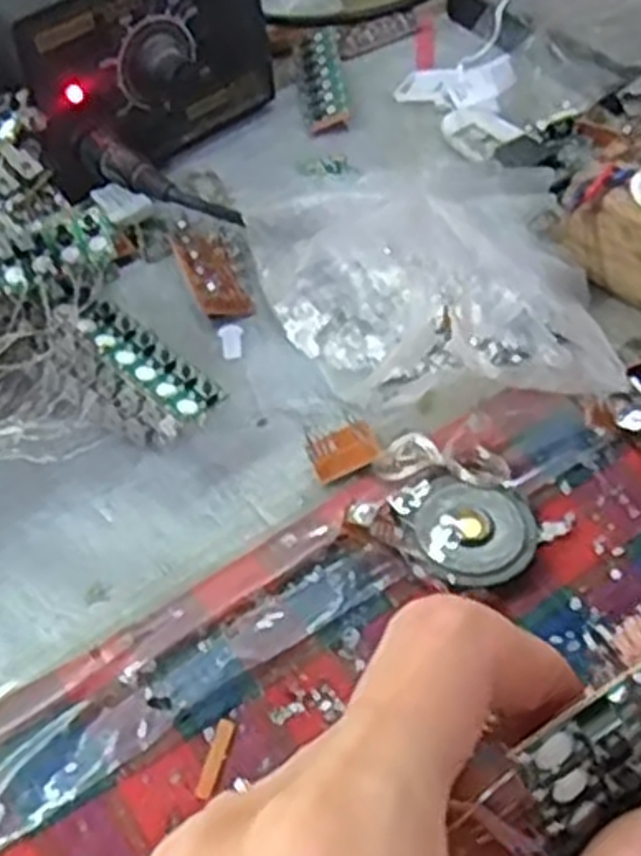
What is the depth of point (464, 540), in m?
0.300
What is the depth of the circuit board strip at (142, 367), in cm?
33.1
